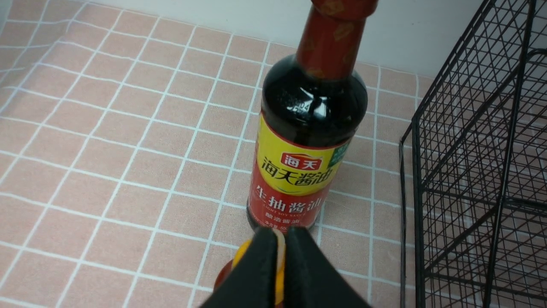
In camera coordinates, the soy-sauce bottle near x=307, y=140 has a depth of 21.6 centimeters.
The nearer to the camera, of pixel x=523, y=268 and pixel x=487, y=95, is pixel x=523, y=268.
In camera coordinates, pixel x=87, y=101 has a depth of 40.4 centimeters.
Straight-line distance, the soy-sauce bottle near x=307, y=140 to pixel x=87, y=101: 28.9 centimeters.
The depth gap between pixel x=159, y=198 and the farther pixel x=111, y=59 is 9.2 centimeters.
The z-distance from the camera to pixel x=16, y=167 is 34.8 centimeters.
